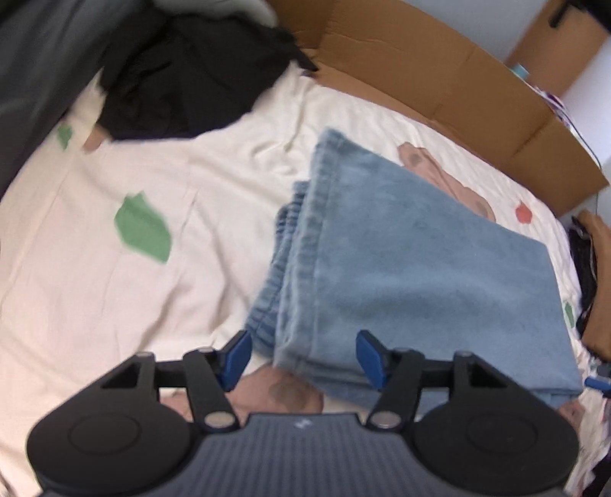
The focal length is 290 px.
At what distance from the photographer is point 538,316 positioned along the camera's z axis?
12.28 inches

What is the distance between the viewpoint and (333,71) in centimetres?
48.8

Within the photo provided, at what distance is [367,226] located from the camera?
0.786 feet

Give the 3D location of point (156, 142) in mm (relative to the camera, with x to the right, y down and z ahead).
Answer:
(-166, -131, 263)

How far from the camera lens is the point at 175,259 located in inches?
8.72

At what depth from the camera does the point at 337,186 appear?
9.43 inches

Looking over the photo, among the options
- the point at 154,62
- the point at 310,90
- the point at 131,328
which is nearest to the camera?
the point at 131,328

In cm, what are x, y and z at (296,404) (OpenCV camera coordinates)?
(-0.6, 11.5, 19.9)

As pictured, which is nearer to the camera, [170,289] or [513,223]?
[170,289]

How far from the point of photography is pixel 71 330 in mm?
168

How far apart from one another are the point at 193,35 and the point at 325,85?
0.892ft

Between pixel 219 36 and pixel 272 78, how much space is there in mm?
98

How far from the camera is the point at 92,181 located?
221 millimetres

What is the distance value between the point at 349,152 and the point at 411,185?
3.09 inches

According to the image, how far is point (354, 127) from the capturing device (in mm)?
379

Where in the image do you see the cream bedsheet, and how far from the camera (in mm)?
(96, 287), 189 mm

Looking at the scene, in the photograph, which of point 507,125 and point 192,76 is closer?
point 192,76

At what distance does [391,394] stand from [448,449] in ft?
0.081
